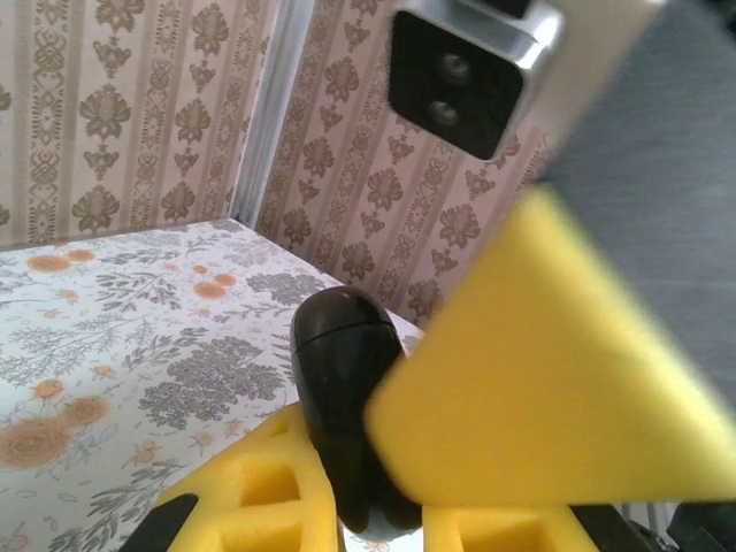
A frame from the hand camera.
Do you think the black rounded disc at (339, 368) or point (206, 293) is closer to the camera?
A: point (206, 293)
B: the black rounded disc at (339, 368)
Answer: B
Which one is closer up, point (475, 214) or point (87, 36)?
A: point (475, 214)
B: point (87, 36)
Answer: B
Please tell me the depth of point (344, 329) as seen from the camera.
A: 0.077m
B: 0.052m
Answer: A
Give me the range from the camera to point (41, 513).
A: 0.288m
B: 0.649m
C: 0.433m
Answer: A
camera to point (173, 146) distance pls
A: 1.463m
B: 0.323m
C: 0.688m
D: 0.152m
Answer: C
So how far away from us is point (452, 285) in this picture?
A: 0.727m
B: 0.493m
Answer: A
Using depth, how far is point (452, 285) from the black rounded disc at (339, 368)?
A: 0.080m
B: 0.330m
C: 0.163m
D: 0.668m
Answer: D
